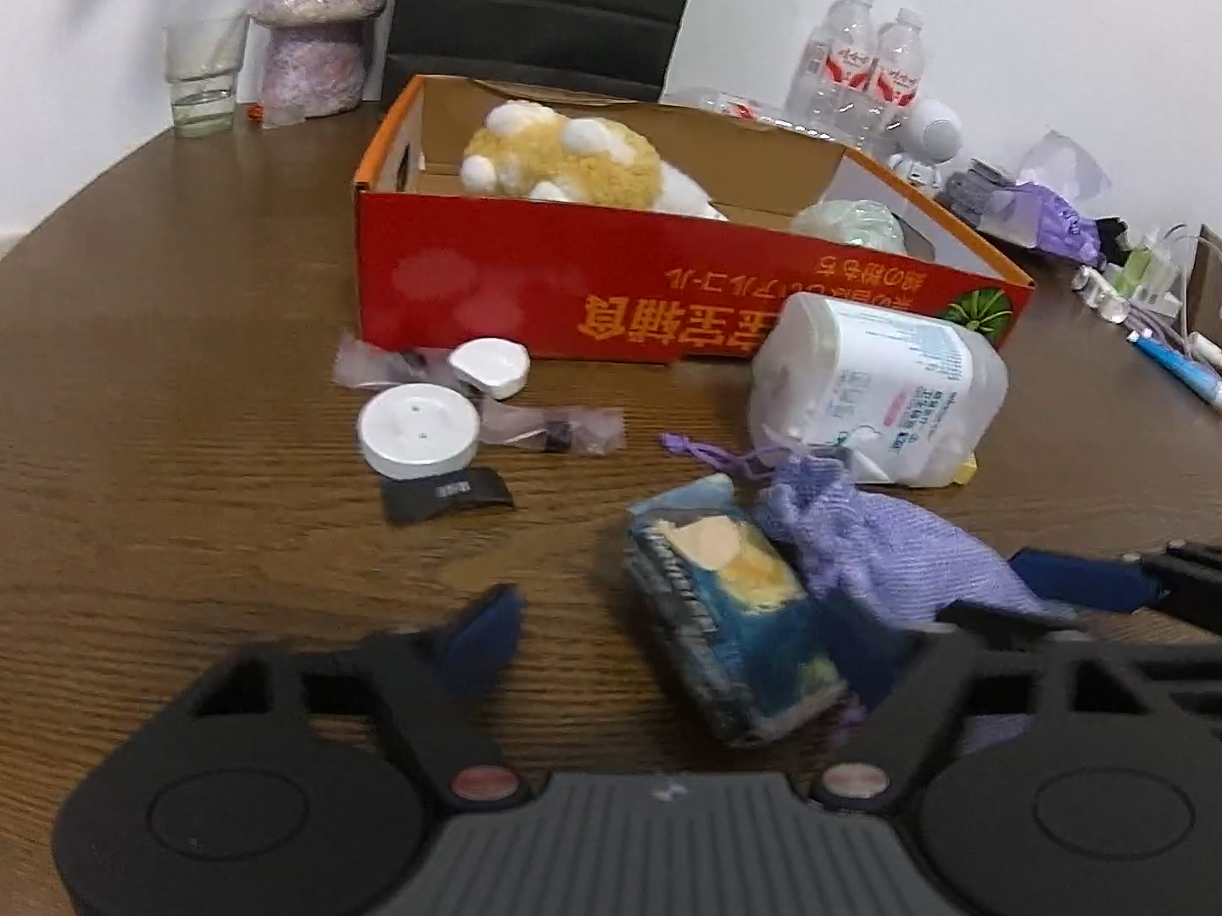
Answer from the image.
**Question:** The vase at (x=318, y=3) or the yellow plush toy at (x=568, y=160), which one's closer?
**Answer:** The yellow plush toy.

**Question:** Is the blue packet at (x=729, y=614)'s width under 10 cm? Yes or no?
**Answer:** Yes.

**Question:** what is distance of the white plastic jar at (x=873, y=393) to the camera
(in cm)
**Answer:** About 21.5 cm.

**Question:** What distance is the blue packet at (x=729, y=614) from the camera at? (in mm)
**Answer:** About 147 mm.

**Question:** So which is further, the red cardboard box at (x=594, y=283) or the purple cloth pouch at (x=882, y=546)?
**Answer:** The red cardboard box.

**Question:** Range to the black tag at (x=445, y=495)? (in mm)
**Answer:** About 187 mm.

